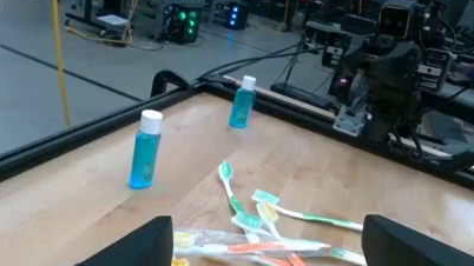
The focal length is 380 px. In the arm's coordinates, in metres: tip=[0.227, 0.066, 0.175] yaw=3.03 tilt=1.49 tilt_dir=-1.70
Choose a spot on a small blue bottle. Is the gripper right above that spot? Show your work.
Small blue bottle: pixel (150, 128)
Where the gripper would land: below the image
Offset right in the image ≈ -0.079 m
Offset up in the image ≈ 0.299 m
Image right, in the arm's axes = (cos(yaw), sin(yaw)) = (cos(3.03), sin(3.03)) = (-0.994, 0.111)
Image up, in the arm's axes = (-sin(yaw), cos(yaw)) = (-0.111, -0.994)
Move = offset right · image right + offset up · image up = -0.079 · (-0.994, 0.111) + 0.299 · (-0.111, -0.994) = (0.045, -0.306) m
Goal = tip + move = (0.227, 0.066) + (0.045, -0.306) = (0.272, -0.240) m
Length of the move = √(0.045² + (-0.306)²) = 0.309 m
Lined up (within 0.02 m)? 0.309 ≥ 0.02, so no
